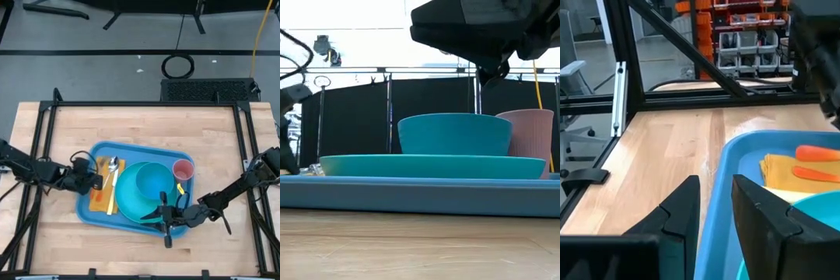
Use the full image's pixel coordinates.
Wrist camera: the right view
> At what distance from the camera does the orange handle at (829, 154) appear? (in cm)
About 31.8 cm from the camera.
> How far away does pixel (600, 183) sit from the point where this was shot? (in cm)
Close to 32.9 cm.
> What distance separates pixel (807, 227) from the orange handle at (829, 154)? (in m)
I'd say 0.289 m.
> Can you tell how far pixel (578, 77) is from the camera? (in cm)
I'd estimate 168.7 cm.
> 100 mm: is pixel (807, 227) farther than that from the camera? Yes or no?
no
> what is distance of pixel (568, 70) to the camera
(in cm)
Roughly 155.5 cm.
